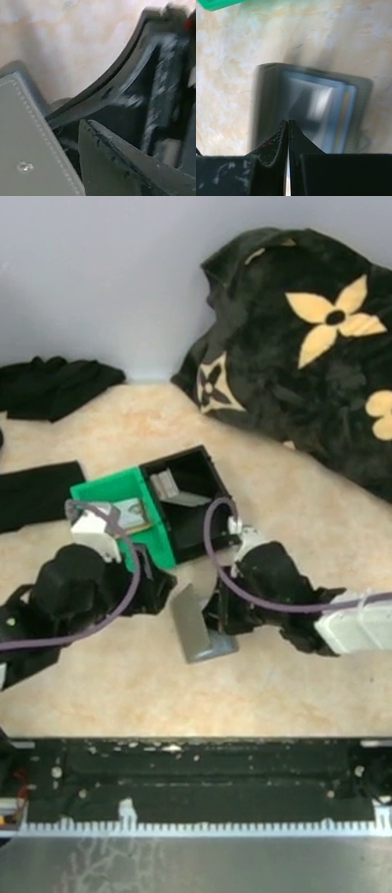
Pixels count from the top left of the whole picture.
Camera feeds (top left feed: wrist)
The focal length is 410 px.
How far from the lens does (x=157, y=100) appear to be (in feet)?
0.69

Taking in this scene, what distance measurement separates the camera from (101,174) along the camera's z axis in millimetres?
126

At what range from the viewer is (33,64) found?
1.012 feet

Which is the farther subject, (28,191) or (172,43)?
(28,191)

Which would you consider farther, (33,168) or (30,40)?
(30,40)

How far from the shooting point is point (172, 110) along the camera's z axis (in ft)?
0.70

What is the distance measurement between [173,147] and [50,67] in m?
0.14

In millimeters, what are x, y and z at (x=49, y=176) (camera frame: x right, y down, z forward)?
(-26, 42, 223)

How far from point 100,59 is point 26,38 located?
70 millimetres

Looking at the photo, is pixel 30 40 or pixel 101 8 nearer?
pixel 30 40

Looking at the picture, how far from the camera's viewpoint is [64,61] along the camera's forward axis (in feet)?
1.07

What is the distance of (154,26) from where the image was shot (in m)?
0.21

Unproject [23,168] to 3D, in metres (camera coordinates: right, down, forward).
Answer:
(-0.041, 0.039, 0.225)

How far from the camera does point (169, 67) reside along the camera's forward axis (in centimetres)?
20.5

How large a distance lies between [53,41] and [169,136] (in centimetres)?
14.1

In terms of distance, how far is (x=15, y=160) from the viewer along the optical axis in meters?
0.23

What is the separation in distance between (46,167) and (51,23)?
5.57 inches
